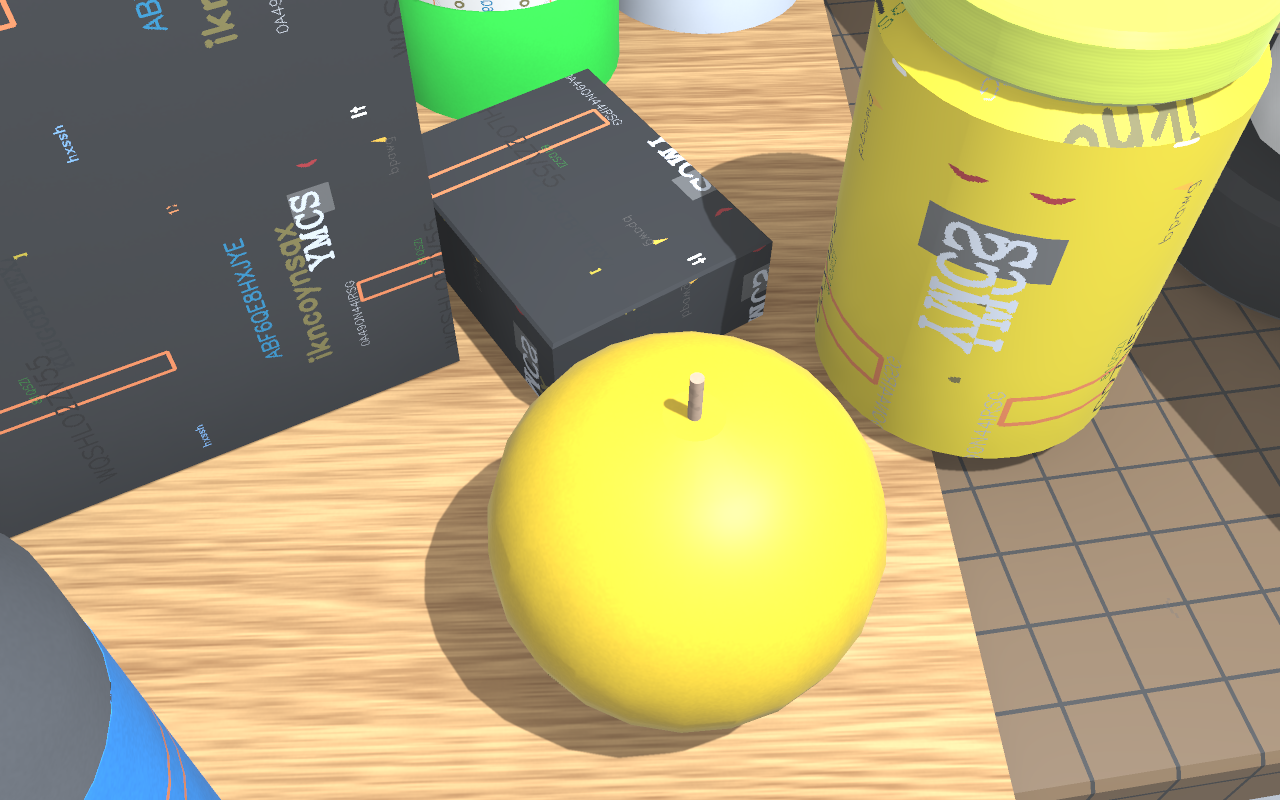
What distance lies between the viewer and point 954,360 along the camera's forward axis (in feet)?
0.836

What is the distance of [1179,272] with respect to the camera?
1.085ft

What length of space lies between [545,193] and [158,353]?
104 millimetres

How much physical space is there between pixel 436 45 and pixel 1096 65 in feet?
0.688

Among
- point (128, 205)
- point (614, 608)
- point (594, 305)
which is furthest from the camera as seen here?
point (594, 305)

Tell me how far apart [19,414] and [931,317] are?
0.637 feet

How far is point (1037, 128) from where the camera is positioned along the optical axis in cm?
20.7

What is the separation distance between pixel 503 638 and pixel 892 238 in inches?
4.72

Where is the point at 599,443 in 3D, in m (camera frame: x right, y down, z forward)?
(-0.007, 0.008, 0.201)

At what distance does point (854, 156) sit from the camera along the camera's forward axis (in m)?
0.251

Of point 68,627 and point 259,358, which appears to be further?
point 259,358

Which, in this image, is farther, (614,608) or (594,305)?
(594,305)

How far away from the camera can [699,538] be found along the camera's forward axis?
193 millimetres

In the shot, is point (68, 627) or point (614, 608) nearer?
point (68, 627)

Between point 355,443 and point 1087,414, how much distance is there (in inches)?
6.99

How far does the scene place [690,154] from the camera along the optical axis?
0.356m

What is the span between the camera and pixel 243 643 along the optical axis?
253 millimetres

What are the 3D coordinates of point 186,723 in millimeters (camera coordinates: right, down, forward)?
(-94, 67, 241)

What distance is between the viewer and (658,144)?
12.40 inches

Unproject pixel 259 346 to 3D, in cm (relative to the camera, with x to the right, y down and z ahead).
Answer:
(-8.7, -1.2, 26.5)

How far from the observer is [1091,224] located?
0.720ft

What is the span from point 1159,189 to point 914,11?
2.21 inches

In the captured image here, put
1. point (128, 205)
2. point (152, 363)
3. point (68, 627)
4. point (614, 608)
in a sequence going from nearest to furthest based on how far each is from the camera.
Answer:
point (68, 627)
point (614, 608)
point (128, 205)
point (152, 363)
